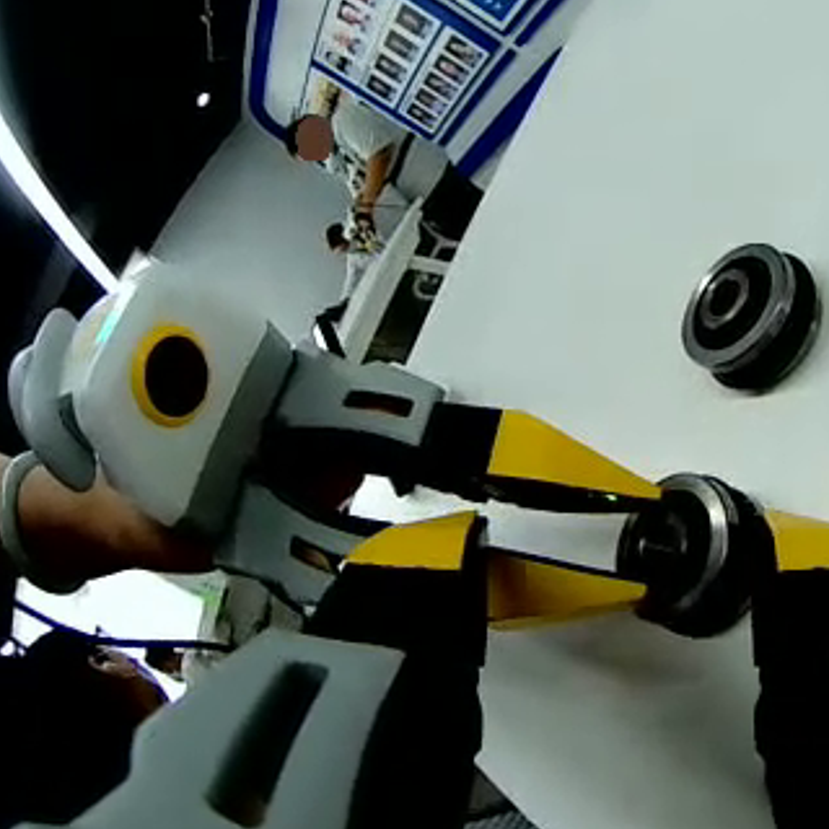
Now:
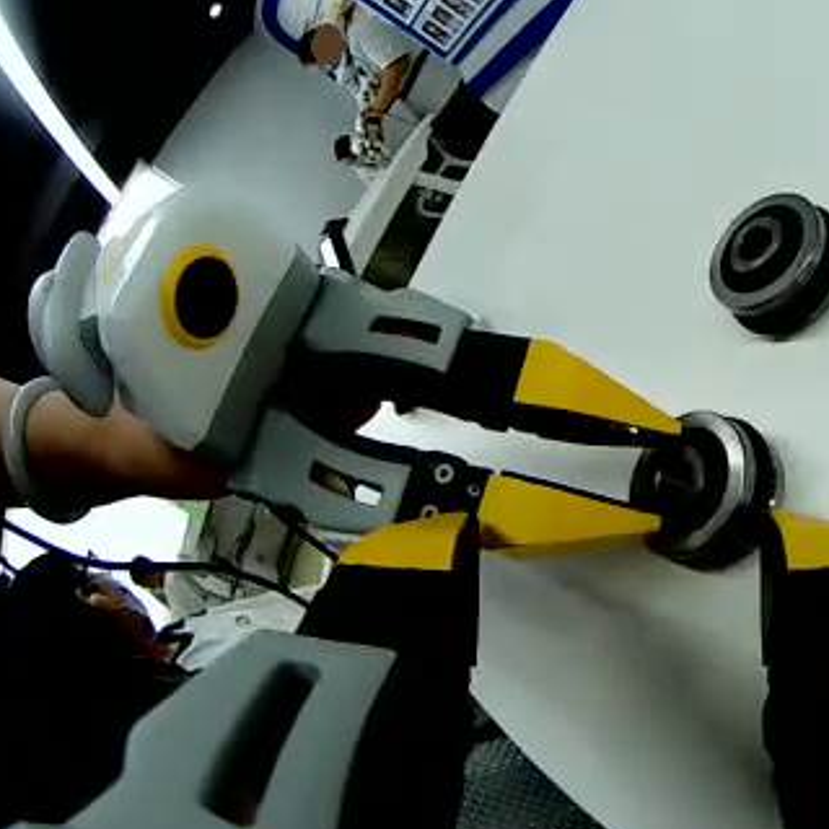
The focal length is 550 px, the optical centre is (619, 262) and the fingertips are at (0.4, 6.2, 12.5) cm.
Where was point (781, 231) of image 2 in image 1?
[748, 282]
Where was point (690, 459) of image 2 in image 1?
[673, 524]
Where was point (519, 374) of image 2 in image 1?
[492, 445]
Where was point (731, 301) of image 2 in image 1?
[706, 359]
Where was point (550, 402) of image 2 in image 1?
[524, 473]
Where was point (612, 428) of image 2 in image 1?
[590, 497]
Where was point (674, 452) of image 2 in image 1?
[657, 517]
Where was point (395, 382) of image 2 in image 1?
[370, 456]
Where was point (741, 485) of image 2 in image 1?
[725, 545]
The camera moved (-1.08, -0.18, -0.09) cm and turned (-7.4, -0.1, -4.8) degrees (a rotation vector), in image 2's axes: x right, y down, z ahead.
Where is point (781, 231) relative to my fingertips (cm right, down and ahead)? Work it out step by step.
In image 1: (748, 282)
Lens distortion: too large to triangulate
Depth by eye ≈ 15.8 cm
Right of the camera = (x - centre x) * depth / focal length = (781 - 619) * 15.8 / 550 = 4.7 cm
Down from the camera = (y - centre y) * depth / focal length = (231 - 262) * 15.8 / 550 = -0.9 cm
From the fingertips = (right, down, depth) - fingertips = (4.7, -0.9, 15.8) - (0.4, 6.2, 12.5) = (4.3, -7.1, 3.3) cm
If I closed now, would that point be between the fingertips? no
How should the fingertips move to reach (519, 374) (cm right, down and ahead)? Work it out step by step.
In image 1: (492, 445)
Lens distortion: too large to triangulate
Depth by eye ≈ 14.9 cm
Right of the camera = (x - centre x) * depth / focal length = (519 - 619) * 14.9 / 550 = -2.7 cm
Down from the camera = (y - centre y) * depth / focal length = (374 - 262) * 14.9 / 550 = 3.0 cm
From the fingertips = (right, down, depth) - fingertips = (-2.7, 3.0, 14.9) - (0.4, 6.2, 12.5) = (-3.1, -3.2, 2.4) cm
If I closed now, would that point be between the fingertips? no
